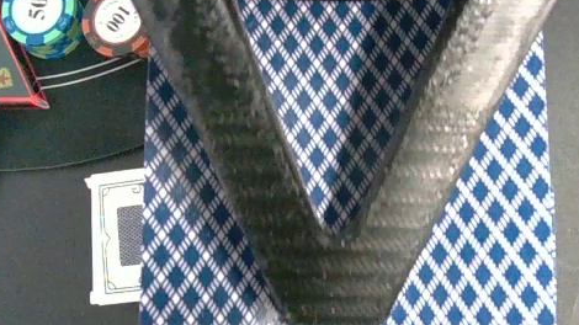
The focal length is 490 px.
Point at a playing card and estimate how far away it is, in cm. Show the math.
Location: (117, 190)
Opposite edges: (114, 172), (119, 301)
Span in pixels = sqrt((119 - 114)^2 + (301 - 172)^2) = 129 px
Actual span ≈ 6.3 cm
Distance = focal length * actual span / span in pixels = 490 * 6.3 / 129 = 23.9 cm
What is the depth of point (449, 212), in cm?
7.0
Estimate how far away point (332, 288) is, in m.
0.067
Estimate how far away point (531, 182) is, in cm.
7.0
